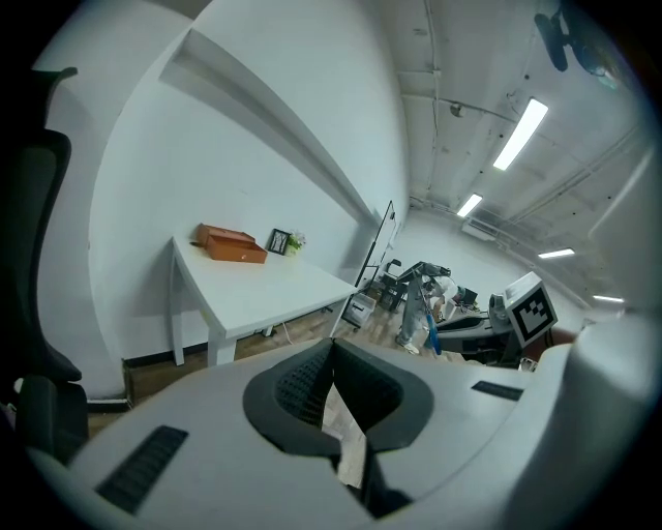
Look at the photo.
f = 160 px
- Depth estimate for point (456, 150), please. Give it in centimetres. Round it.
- Roughly 210 cm
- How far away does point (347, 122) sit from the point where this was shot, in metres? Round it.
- Roughly 0.96 m
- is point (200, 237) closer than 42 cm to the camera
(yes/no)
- No
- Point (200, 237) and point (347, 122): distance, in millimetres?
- Roughly 1267 mm
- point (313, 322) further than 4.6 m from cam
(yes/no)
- No
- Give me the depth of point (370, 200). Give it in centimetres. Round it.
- Roughly 190 cm
